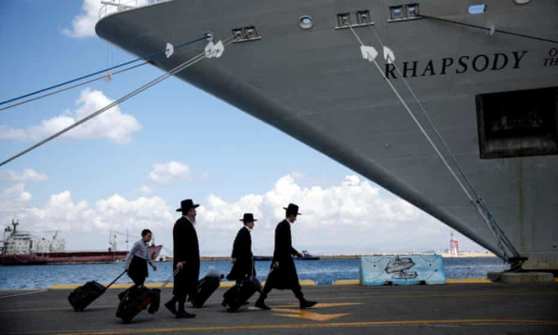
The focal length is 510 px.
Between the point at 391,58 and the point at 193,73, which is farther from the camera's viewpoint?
the point at 193,73

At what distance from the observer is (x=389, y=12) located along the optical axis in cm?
1023

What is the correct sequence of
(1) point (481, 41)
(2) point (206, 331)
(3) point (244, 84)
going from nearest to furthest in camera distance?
(2) point (206, 331)
(1) point (481, 41)
(3) point (244, 84)

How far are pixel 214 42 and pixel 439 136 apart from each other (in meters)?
5.45

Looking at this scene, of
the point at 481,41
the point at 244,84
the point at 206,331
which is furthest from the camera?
the point at 244,84

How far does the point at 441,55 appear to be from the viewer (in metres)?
10.6

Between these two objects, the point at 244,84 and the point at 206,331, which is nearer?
the point at 206,331

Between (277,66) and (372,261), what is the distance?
5864mm

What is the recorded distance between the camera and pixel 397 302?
8984 millimetres

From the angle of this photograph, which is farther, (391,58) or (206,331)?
(391,58)

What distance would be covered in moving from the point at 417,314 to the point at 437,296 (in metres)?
2.94

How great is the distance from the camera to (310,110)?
474 inches

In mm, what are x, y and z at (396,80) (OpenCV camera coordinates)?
(2543, -1880, 11078)

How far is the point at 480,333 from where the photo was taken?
216 inches

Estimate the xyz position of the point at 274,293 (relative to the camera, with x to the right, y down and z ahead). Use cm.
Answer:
(-10, 303, 1231)

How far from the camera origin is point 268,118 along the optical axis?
508 inches

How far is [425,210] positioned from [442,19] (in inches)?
187

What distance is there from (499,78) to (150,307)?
27.0 feet

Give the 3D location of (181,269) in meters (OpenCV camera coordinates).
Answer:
(-1.49, 1.57, 7.88)

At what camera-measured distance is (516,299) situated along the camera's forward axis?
347 inches

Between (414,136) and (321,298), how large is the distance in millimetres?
4138

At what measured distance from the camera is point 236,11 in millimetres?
10984

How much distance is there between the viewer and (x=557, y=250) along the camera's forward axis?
1175 cm
